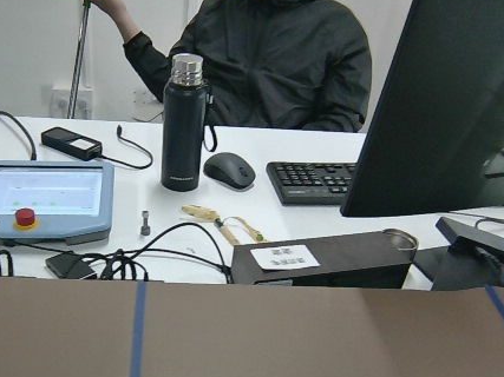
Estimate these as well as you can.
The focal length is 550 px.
1. I want a half-size crop that includes the monitor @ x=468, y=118. Which half do I discard, left or right?
left
2. Suppose an object were set at the exact midpoint of the black bottle @ x=187, y=90 and the monitor. Would it show up right of the black bottle @ x=187, y=90 in the image?
yes
